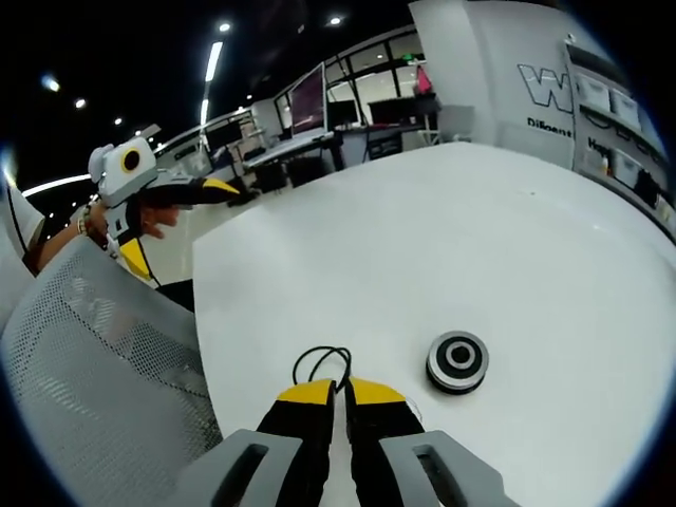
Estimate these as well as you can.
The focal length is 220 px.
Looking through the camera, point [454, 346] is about 4.8 in away.
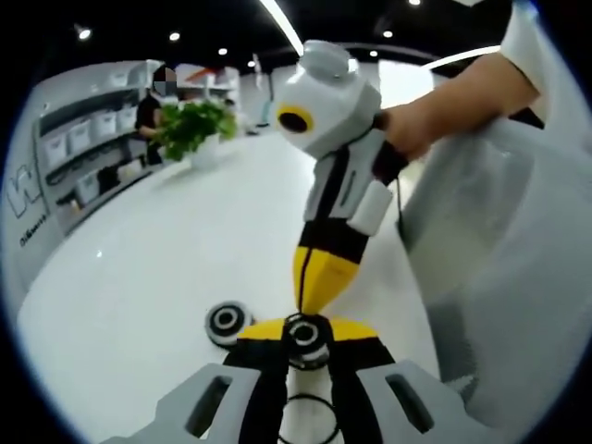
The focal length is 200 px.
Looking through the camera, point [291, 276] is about 7.9 in away.
